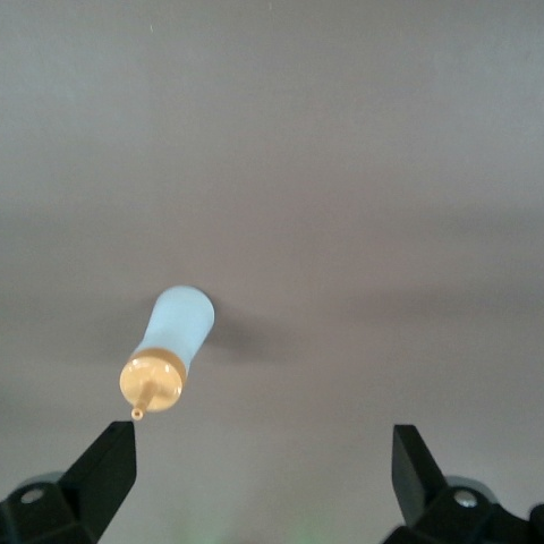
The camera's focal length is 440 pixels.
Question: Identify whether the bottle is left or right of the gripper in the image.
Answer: Left.

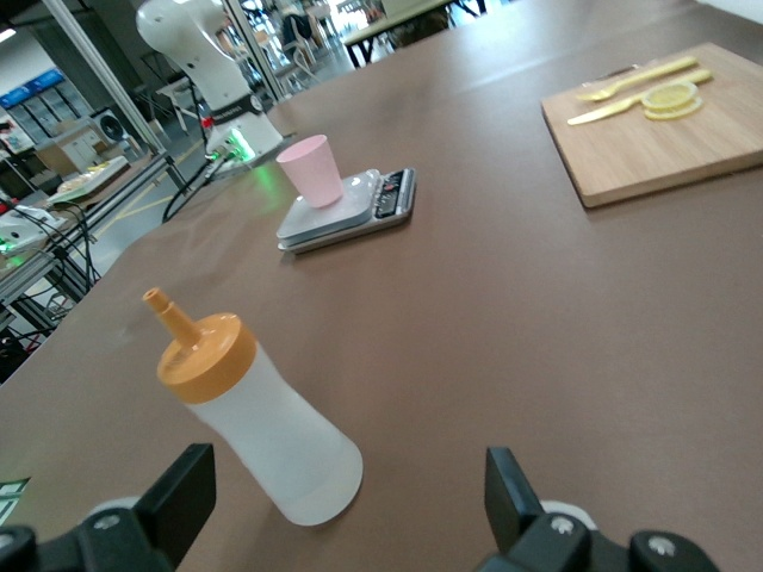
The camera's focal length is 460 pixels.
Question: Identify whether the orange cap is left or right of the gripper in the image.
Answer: Left.

